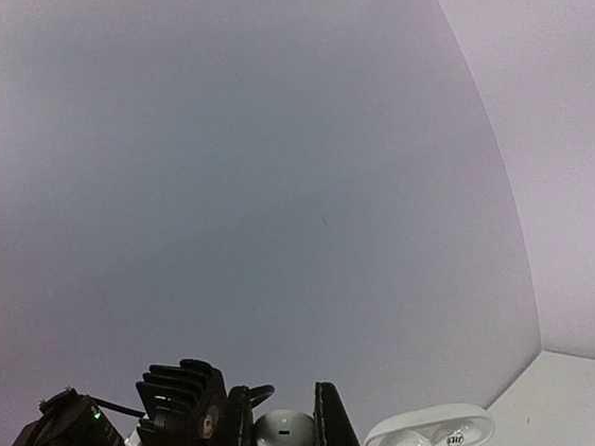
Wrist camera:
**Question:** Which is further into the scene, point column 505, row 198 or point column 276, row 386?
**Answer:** point column 505, row 198

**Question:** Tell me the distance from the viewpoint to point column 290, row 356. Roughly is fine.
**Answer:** about 0.42 meters

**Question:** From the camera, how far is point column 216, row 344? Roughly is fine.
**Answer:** about 0.39 meters

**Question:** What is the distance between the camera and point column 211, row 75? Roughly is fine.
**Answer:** about 0.41 meters

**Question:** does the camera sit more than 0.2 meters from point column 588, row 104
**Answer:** yes

